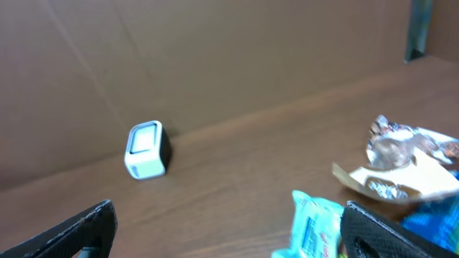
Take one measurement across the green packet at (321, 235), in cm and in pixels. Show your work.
Physical size: about 6.1 cm
Edges: (292, 226), (339, 241)
Size in pixels = sqrt((339 - 292)^2 + (241 - 226)^2) = 49 px
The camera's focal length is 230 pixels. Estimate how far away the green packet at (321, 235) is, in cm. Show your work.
Depth = focal length * physical size / size in pixels = 230 * 6.1 / 49 = 28.6 cm
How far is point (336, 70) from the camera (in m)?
0.631
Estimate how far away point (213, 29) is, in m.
0.557
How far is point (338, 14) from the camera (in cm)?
55.9
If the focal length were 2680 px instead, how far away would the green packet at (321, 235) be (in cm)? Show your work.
Depth = focal length * physical size / size in pixels = 2680 * 6.1 / 49 = 333.6 cm
